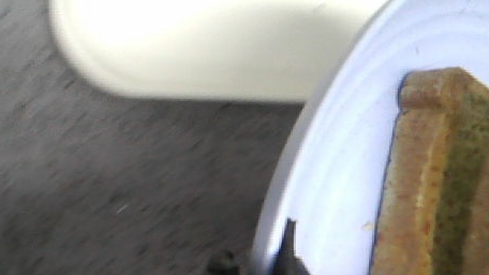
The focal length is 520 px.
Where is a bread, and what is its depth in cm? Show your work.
Position in the image: (444, 126)
Edge pixels: (379, 209), (465, 229)
Size in pixels = √((465 − 379)² + (229 − 209)²) = 88 px
Actual size ≈ 3.0 cm
Depth = focal length × actual size / size in pixels = 520 × 3.0 / 88 = 17.7 cm
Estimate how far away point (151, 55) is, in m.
0.24
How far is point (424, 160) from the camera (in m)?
0.18
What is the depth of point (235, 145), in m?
0.26
